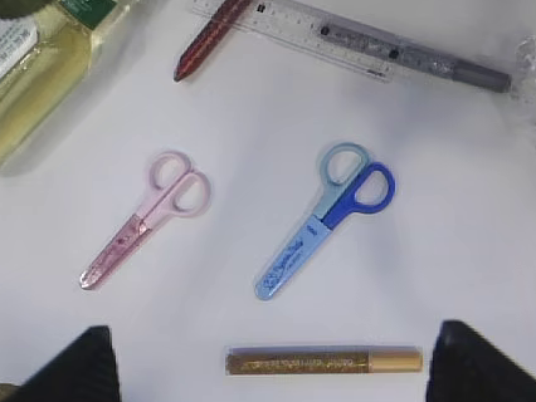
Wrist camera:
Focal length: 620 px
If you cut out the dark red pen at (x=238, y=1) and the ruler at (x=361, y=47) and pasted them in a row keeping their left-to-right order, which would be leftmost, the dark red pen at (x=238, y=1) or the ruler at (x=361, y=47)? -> the dark red pen
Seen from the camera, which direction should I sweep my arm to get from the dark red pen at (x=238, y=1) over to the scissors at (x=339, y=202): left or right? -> right
